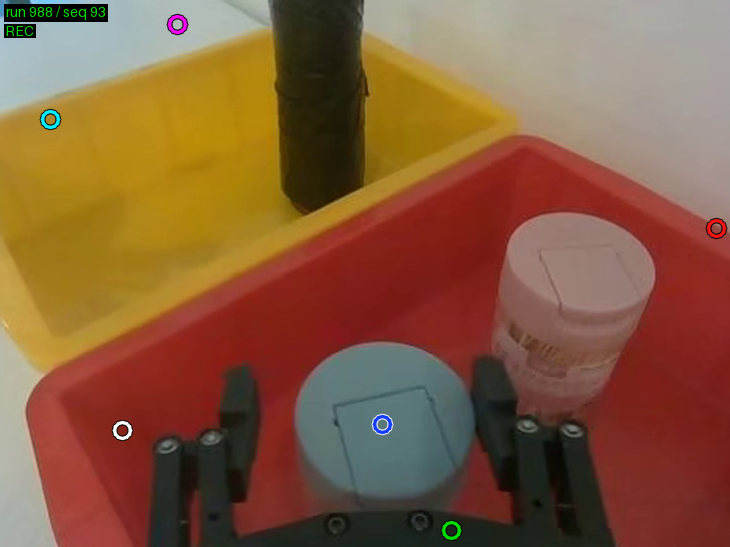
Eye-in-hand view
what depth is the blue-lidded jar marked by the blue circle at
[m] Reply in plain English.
Maybe 0.162 meters.

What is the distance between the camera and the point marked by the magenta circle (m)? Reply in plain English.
It's 0.534 meters away.

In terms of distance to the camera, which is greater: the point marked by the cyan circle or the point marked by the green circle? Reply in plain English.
Looks like the point marked by the cyan circle.

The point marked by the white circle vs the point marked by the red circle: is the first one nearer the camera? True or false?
True

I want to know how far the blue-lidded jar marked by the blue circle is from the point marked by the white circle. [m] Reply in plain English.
Close to 0.100 meters.

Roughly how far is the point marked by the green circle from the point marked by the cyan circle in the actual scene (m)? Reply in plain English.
Roughly 0.294 meters.

